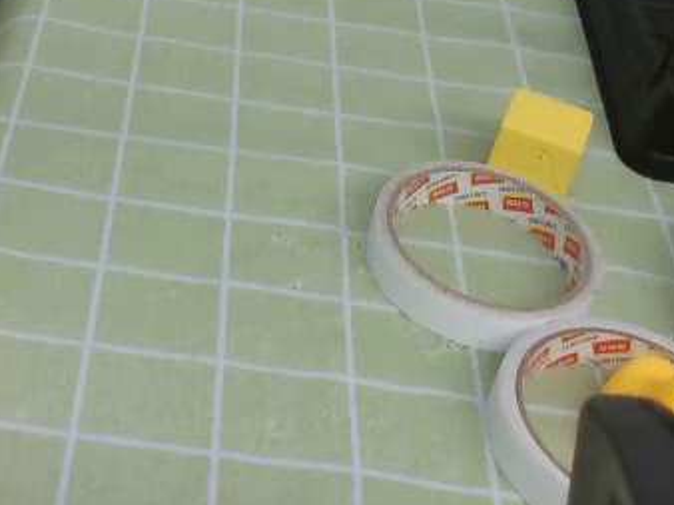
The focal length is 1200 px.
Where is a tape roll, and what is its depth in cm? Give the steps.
Pixel: (467, 320)
Endpoints: (372, 224), (595, 291)
Apparent span = √((595 − 372)² + (291 − 224)²) = 233 px
Actual span ≈ 9.1 cm
Distance from the camera = focal length × actual span ÷ apparent span = 1200 × 9.1 ÷ 233 = 46.9 cm
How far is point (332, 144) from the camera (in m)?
0.549
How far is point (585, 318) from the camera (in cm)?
48.3
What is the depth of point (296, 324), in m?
0.458
